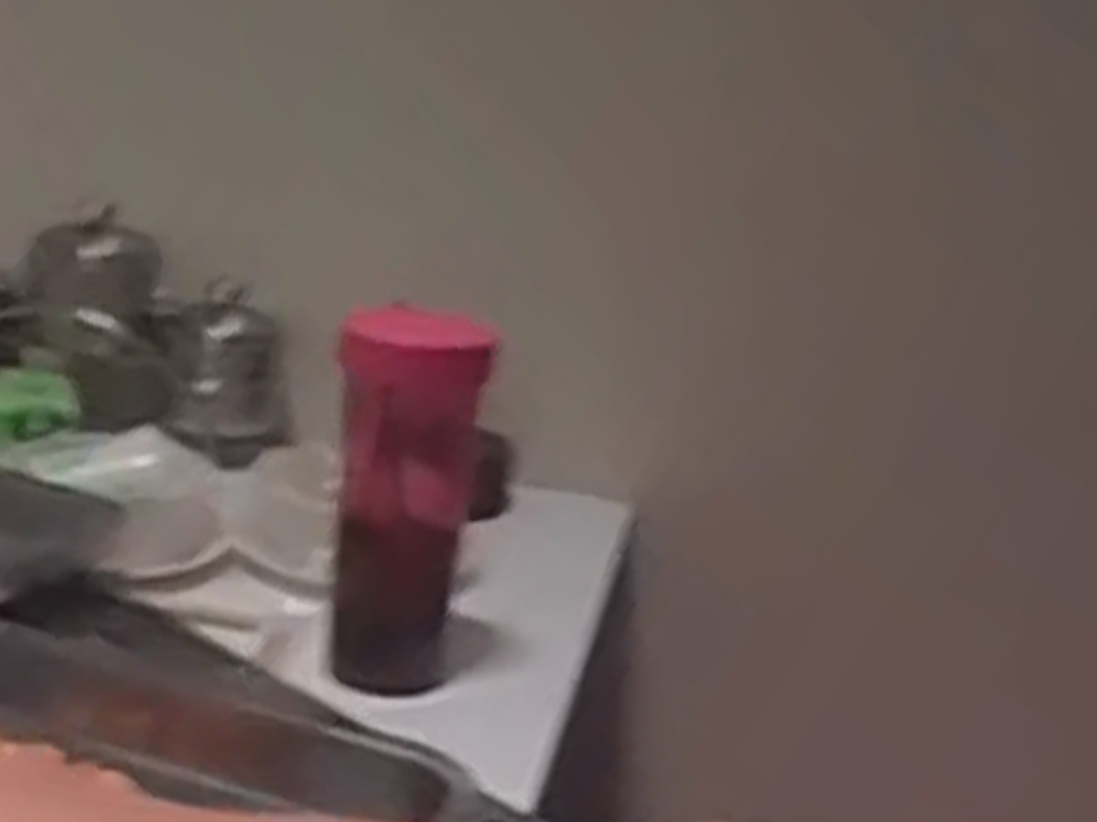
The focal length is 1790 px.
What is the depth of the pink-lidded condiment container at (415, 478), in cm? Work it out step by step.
Opposite edges: (427, 310), (360, 690)
Real span ≈ 19.0 cm
Span in the image = √((427 − 360)² + (690 − 310)²) = 386 px
Distance from the camera = focal length × real span / span in the image = 1790 × 19.0 / 386 = 88.1 cm
